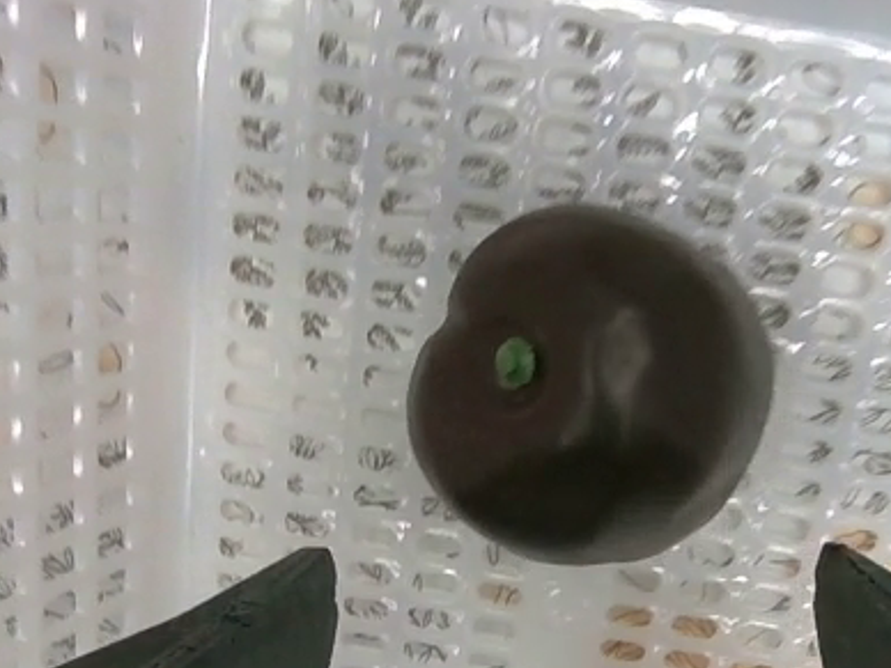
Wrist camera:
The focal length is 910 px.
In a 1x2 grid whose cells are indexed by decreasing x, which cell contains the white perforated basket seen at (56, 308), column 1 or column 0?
Column 1

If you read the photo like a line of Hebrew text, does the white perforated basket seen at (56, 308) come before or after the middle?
After

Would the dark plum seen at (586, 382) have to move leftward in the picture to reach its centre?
Yes

